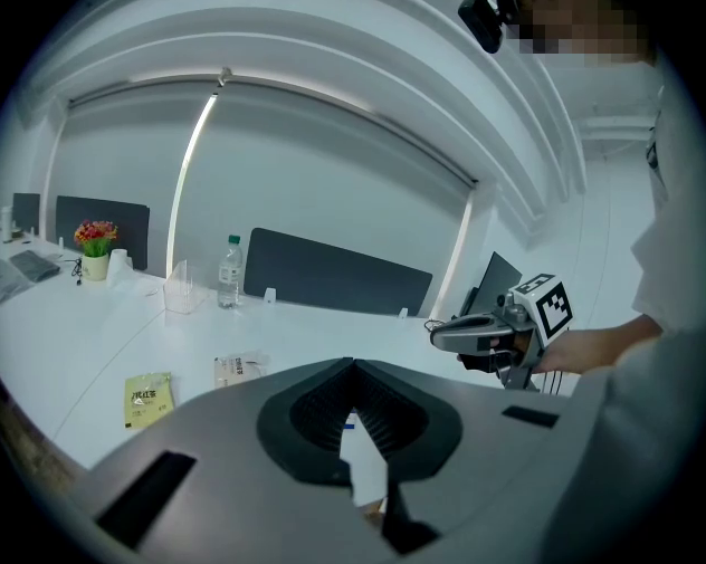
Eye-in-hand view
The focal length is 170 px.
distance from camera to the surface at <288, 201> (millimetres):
736
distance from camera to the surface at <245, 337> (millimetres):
364
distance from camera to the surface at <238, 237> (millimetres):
415
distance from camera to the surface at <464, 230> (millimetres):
1096
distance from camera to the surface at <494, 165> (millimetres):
788
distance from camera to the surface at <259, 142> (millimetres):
601
